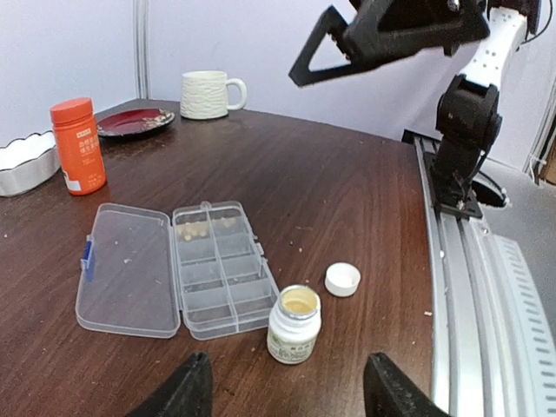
gripper tip distance to the scalloped bowl located at (37, 161) ... 38.8 centimeters
the orange bottle located at (72, 116) z-depth ... 23.9 centimeters
the orange bottle located at (72, 116) lateral offset from jaws ... left: 22.7 centimeters
